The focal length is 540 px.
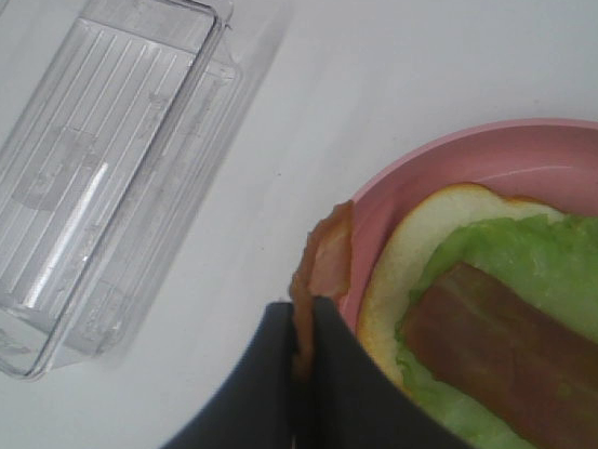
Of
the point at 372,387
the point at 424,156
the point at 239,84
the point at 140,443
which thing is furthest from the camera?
the point at 239,84

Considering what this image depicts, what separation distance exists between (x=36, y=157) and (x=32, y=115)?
28mm

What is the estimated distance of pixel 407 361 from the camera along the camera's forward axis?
22.1 centimetres

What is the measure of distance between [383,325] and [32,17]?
0.281m

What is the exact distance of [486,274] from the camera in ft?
0.733

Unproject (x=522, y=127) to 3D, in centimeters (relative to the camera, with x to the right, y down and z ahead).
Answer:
(9.6, -4.2, 23.3)

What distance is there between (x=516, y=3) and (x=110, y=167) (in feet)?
0.763

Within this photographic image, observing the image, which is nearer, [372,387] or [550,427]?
[372,387]

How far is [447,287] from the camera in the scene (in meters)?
0.221

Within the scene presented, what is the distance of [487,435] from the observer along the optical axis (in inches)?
8.39

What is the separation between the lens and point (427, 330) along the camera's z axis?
218 mm

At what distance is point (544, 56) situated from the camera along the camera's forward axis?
0.269 meters

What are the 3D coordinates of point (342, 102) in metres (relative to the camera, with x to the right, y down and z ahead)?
(0.023, -0.065, 0.284)

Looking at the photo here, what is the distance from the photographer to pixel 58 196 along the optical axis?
11.88 inches

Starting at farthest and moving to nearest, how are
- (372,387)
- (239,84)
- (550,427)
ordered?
(239,84) → (550,427) → (372,387)

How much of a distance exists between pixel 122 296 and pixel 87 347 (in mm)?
30

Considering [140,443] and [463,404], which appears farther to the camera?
[140,443]

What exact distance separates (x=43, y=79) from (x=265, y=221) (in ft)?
0.549

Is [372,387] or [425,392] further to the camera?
[425,392]

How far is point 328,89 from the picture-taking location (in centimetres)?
28.8

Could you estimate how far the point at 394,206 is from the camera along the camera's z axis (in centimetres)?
24.5

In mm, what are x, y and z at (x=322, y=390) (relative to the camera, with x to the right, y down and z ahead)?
(4, 26, 87)

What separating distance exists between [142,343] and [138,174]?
0.090m
